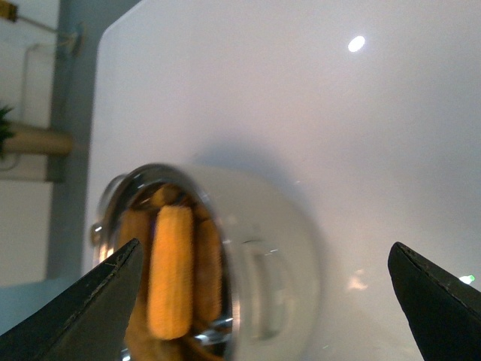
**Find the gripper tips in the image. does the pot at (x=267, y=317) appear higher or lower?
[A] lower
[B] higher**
[A]

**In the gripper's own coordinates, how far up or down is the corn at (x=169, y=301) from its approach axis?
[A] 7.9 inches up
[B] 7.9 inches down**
[B]

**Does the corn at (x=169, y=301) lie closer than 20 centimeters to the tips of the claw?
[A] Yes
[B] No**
[B]

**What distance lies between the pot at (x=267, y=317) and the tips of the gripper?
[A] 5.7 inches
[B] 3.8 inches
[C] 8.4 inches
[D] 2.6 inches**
[A]

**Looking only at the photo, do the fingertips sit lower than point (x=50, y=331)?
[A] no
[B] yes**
[A]

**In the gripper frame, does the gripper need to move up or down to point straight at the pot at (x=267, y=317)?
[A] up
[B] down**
[B]

